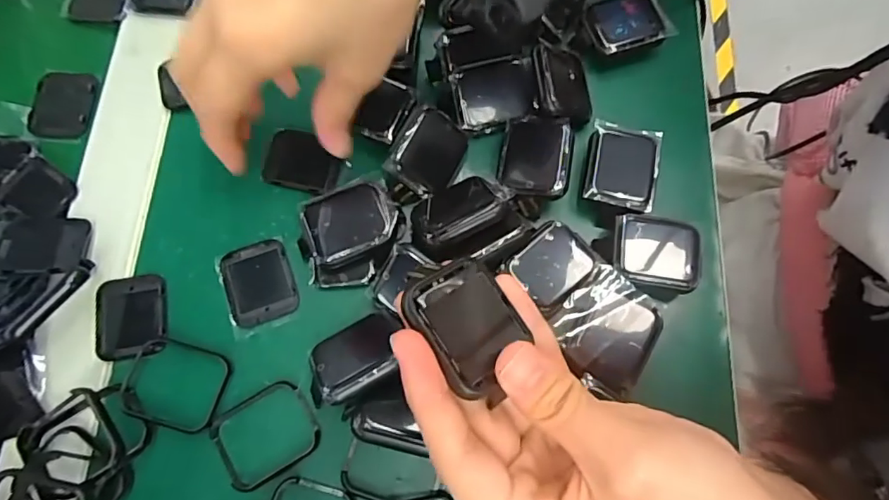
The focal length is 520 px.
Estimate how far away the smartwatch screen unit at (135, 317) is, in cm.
25.3
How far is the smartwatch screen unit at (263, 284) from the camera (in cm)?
25.9
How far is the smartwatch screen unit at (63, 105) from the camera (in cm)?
29.4
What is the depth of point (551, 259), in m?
0.247
